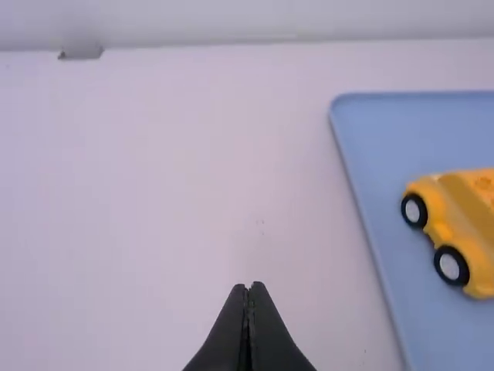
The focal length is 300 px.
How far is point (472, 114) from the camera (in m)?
0.34
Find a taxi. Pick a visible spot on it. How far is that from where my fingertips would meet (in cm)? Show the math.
Where the fingertips would meet: at (250, 300), depth ≈ 9.5 cm
Taxi: at (455, 233), depth ≈ 21.3 cm
Ahead = object depth - fingertip depth = 21.3 - 9.5 = 11.8 cm
Right of the fingertips ≈ 14.7 cm
Down from the fingertips ≈ -0.4 cm
Distance = √(ahead² + right² + down²) = √(11.8² + 14.7² + (-0.4)²) = 18.9 cm
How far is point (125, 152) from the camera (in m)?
0.31
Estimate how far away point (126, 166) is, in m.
0.30
